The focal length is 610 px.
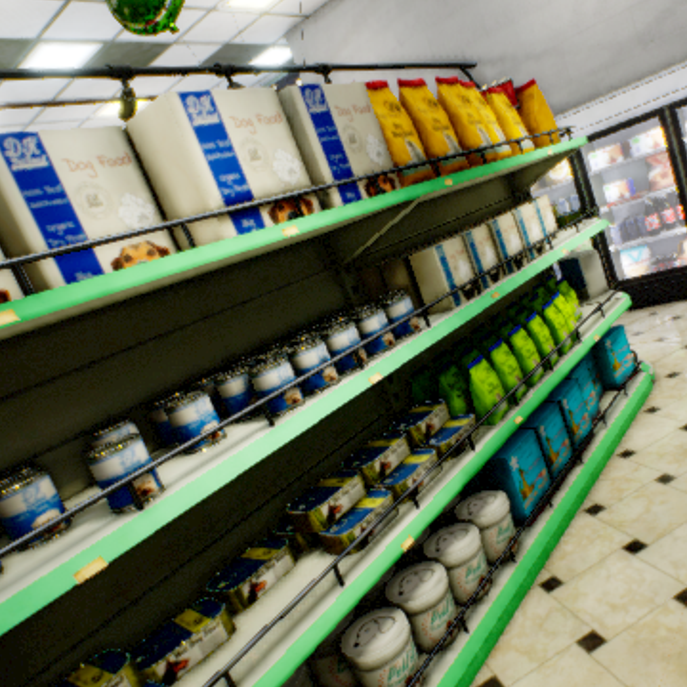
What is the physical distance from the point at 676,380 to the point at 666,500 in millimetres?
1691

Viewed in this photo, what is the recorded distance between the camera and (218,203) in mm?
2002

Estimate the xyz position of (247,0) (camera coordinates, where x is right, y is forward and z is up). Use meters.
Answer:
(-1.13, 8.02, 4.27)

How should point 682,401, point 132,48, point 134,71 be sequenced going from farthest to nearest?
point 132,48 → point 134,71 → point 682,401

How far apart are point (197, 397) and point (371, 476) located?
86cm

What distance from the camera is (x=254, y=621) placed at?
2.08m

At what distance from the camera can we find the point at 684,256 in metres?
6.24

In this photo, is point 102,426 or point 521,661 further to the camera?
point 521,661

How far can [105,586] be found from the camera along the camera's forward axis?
6.95 ft

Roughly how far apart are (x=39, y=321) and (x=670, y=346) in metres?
4.97

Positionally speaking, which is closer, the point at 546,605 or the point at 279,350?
the point at 279,350

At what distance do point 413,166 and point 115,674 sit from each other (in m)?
2.14

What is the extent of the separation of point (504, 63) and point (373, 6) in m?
2.13

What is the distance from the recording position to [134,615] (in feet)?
7.09

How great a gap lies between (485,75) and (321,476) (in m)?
6.66

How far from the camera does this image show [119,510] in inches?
66.5

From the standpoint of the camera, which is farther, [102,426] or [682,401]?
[682,401]

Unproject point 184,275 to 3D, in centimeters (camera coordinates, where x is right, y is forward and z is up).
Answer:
(-50, 209, 22)

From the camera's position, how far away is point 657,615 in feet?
7.45

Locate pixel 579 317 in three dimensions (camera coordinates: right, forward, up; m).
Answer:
(1.68, 4.13, 0.18)

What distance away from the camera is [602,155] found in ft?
21.4

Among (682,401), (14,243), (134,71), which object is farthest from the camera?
(134,71)

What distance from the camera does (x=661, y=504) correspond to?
2.95 metres
